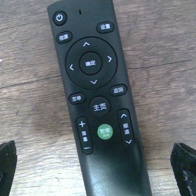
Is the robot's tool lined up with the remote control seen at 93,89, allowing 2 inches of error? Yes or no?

Yes.

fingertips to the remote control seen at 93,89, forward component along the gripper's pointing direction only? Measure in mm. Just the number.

16

